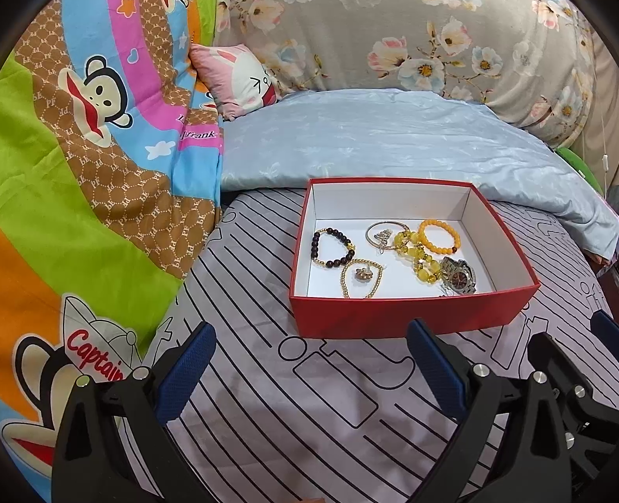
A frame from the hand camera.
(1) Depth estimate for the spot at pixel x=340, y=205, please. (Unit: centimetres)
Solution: About 31.8 centimetres.
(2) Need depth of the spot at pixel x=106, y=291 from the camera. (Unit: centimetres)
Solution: About 19.1 centimetres.
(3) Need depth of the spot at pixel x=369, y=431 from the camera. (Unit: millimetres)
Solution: About 145 millimetres.
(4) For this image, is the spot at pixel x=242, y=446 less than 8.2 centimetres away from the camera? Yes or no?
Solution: No.
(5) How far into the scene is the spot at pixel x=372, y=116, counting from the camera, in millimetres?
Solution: About 623 millimetres.
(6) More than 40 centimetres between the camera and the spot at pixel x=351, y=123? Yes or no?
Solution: Yes.
